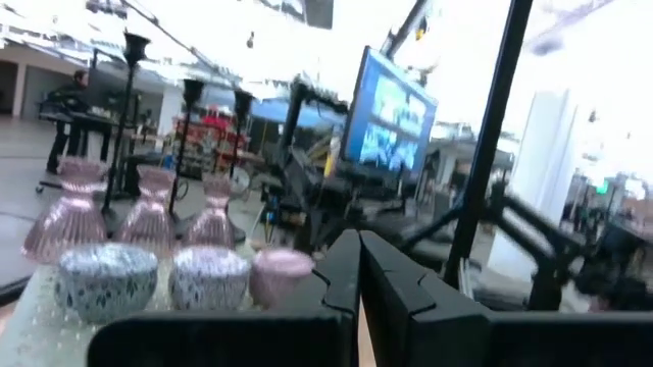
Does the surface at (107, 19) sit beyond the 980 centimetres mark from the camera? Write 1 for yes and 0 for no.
0

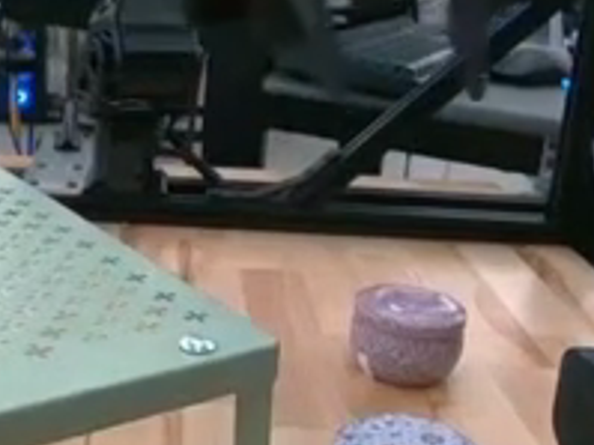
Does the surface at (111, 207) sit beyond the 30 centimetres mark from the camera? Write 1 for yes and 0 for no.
1

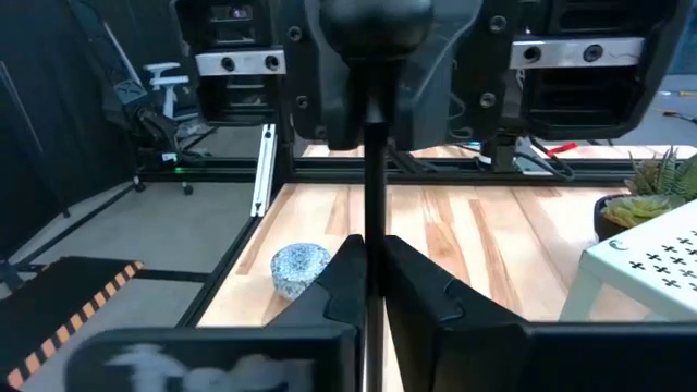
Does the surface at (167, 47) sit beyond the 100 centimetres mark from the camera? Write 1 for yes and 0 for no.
1

